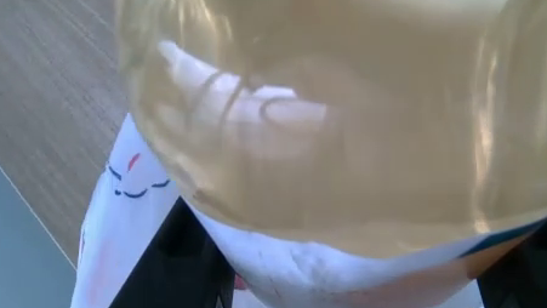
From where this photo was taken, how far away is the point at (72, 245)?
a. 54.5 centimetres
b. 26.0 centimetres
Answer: b
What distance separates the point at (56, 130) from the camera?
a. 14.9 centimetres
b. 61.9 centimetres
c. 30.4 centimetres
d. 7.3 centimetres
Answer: c
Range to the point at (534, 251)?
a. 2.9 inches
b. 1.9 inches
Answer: a
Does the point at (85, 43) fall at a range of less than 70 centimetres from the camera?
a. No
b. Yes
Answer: b
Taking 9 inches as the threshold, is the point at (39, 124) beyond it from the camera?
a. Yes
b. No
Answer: a
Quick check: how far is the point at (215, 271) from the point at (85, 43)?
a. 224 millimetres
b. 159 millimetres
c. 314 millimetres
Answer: c
